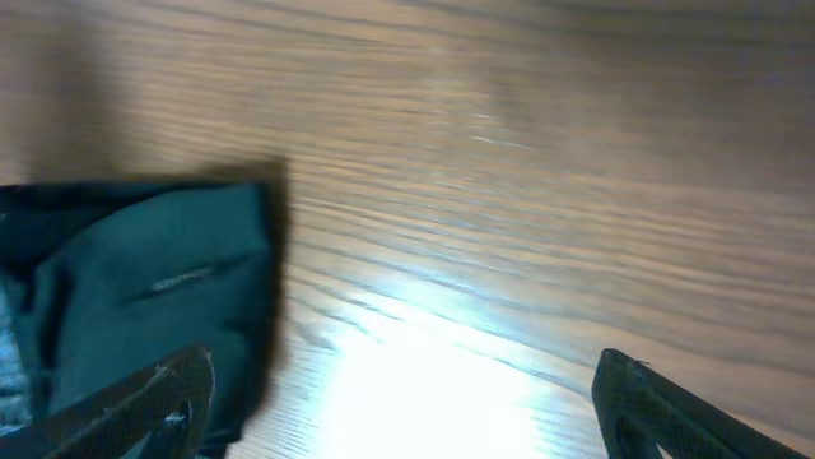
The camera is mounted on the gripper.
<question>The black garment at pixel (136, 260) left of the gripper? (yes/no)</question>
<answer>yes</answer>
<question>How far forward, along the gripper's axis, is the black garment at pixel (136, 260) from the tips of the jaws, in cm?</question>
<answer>about 16.6cm</answer>
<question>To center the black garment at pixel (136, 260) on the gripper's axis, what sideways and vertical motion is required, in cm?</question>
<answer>17.9cm left and 6.2cm down</answer>
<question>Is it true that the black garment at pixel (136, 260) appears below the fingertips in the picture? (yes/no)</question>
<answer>no</answer>
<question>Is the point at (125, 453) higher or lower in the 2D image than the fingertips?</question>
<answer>lower</answer>
